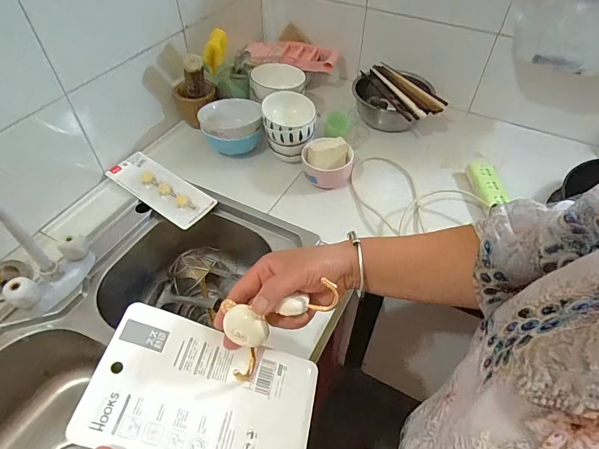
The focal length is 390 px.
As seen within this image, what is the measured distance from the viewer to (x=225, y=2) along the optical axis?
111.0 cm

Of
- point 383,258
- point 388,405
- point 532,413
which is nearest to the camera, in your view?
point 532,413

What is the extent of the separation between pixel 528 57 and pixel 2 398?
127.1 cm

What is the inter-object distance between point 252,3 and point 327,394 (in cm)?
120.3

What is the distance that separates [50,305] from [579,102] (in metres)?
1.145

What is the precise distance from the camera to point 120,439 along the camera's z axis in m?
0.313

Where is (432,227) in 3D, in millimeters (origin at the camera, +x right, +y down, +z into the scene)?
(275, 6, 795)

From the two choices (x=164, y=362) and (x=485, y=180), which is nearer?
(x=164, y=362)

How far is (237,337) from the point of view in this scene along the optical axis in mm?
358

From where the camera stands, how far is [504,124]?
39.30 inches

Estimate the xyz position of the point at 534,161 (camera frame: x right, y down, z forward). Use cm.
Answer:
(55.6, -15.0, 91.4)

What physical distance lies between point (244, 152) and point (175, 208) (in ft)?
0.689

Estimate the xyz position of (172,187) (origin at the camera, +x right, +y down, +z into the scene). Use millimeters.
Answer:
(-271, -79, 824)

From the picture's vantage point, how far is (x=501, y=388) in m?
0.234

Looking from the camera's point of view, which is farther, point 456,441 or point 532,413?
point 456,441

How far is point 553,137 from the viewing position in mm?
942

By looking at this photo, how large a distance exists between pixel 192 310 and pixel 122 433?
46.1cm

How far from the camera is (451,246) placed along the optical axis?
0.384 metres

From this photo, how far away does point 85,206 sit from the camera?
80.0cm

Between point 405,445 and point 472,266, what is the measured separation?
175 mm

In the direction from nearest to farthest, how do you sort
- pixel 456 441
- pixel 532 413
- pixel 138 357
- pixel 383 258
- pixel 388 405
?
pixel 532 413
pixel 456 441
pixel 138 357
pixel 383 258
pixel 388 405

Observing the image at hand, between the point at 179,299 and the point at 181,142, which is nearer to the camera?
the point at 179,299

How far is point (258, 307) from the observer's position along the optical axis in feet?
1.127
